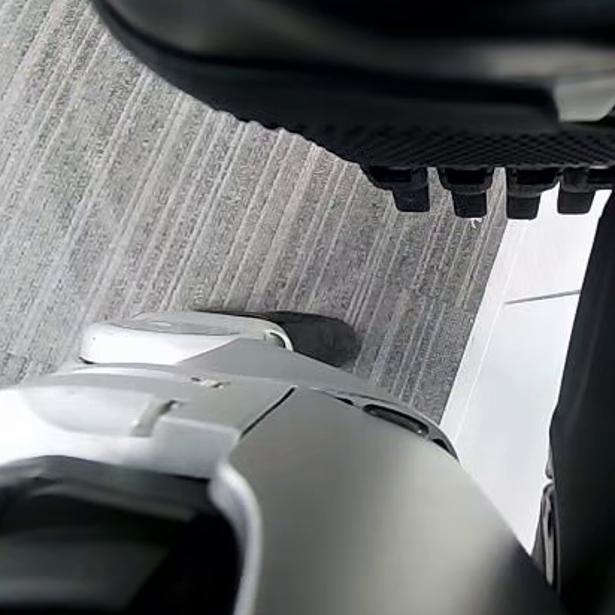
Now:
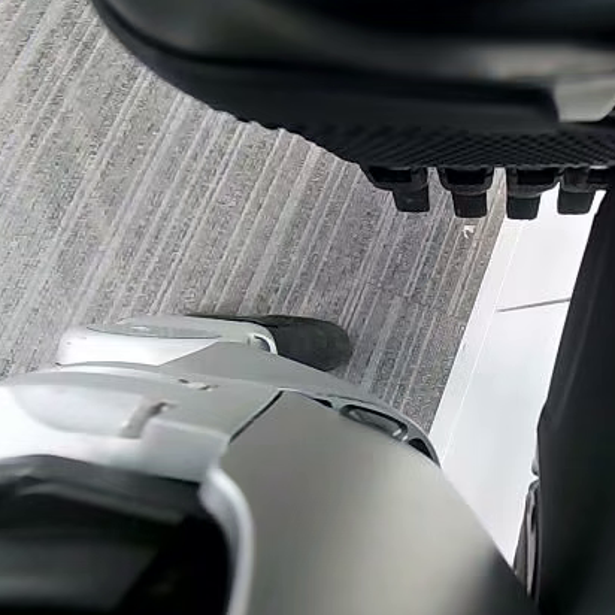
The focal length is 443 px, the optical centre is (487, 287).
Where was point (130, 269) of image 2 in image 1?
[140, 266]
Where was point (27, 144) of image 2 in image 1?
[36, 144]
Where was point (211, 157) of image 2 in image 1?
[215, 152]
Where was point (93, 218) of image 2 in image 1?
[102, 217]
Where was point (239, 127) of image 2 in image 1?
[240, 125]
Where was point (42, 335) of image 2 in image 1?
[57, 333]
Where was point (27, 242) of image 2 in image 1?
[40, 242]
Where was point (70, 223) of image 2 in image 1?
[81, 222]
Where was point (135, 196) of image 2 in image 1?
[142, 193]
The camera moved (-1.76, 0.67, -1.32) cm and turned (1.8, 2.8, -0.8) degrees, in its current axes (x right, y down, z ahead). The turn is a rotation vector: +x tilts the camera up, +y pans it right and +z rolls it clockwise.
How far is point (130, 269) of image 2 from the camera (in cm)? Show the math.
Same point in image 1: (140, 266)
Lens distortion: small
Without the rotation = (140, 266) rotated by (-1.8, -2.8, 0.8) degrees = (104, 274)
Parallax in x = 104 - 130 = -26 px
Pixels from centre = 104 - 487 = -383 px
Depth = (focal length * move right - pixels from centre * move ahead) / parallax = (443 * (-1.76) - (-383) * (-1.32)) / (-26) = (-779.68 - 505.56) / (-26) = -1285.24 / (-26) = 49.4 cm
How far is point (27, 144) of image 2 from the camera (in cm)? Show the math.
Same point in image 1: (36, 144)
Lens distortion: too large to triangulate
Depth by eye ~ 47.5 cm
